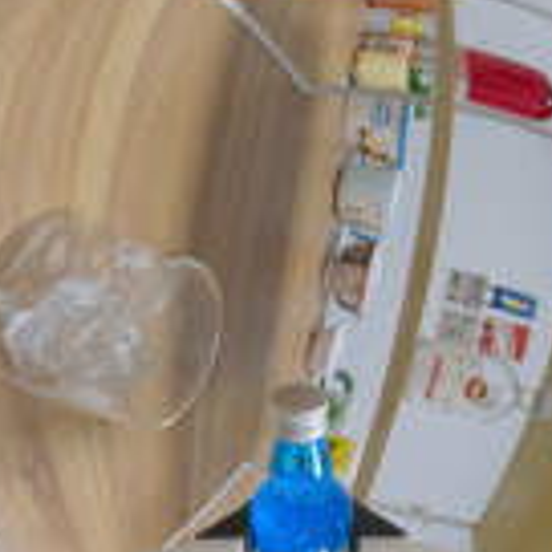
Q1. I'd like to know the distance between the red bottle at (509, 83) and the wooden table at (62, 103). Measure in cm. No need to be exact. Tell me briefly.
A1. It comes to 23 centimetres.

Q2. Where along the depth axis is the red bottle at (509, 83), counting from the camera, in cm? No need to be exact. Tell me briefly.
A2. Approximately 14 centimetres.

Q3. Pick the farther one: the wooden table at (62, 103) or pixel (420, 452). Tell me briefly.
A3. It would be pixel (420, 452).

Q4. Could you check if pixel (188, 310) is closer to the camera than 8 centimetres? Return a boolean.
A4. False

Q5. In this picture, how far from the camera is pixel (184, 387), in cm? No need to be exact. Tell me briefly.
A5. 14 centimetres.

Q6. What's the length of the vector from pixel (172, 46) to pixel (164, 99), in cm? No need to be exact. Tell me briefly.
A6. About 4 centimetres, straight-line.

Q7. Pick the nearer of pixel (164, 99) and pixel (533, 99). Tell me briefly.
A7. Pretty sure it's pixel (533, 99).

